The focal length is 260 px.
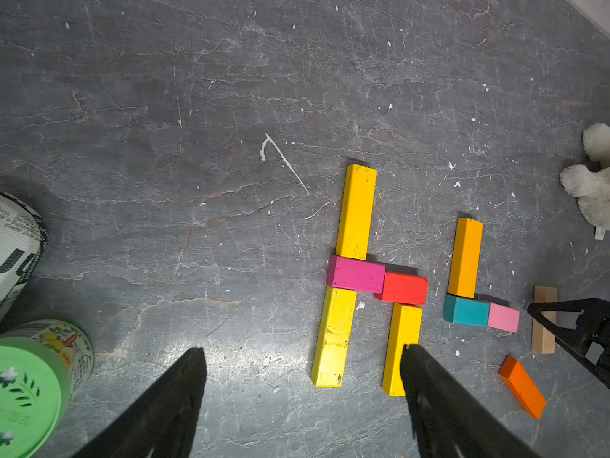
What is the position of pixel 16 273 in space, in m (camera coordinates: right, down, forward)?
(-0.183, 0.027, 0.162)

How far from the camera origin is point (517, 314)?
352mm

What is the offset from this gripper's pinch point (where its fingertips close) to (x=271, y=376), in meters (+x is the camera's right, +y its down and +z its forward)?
(-0.032, 0.084, 0.152)

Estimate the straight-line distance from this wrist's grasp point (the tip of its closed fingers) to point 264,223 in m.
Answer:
0.162

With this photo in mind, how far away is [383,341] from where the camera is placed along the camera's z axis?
0.294 meters

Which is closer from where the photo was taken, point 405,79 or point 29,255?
point 29,255

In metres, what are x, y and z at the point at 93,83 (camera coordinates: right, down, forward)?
(-0.168, -0.108, 0.198)

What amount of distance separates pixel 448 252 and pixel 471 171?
10.9 centimetres

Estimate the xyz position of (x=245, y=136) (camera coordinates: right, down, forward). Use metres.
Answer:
(-0.057, -0.082, 0.239)

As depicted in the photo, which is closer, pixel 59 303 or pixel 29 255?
pixel 29 255

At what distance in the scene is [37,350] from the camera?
0.151 metres

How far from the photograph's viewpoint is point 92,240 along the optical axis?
0.199m

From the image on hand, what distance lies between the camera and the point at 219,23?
0.230 m

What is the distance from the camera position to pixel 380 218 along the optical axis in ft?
0.956

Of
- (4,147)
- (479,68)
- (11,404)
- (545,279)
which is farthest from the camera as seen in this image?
(545,279)

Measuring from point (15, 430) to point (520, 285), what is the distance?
53.0cm

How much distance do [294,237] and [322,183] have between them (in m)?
0.061

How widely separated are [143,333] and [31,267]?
0.086 meters

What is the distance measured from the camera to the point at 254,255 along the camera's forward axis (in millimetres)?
242

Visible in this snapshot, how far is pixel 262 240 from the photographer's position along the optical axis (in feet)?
0.803

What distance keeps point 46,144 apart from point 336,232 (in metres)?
0.250

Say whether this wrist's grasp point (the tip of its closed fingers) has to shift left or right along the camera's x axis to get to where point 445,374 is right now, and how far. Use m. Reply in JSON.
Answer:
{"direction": "right", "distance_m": 0.042}

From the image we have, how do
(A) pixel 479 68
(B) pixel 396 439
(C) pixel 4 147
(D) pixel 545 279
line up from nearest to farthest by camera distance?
(C) pixel 4 147
(B) pixel 396 439
(A) pixel 479 68
(D) pixel 545 279

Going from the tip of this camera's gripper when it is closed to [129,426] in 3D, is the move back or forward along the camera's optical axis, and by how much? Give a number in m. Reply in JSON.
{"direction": "back", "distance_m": 0.035}

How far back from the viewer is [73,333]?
18.6 cm

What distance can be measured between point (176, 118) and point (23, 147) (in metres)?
0.107

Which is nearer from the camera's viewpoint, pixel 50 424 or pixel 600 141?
pixel 50 424
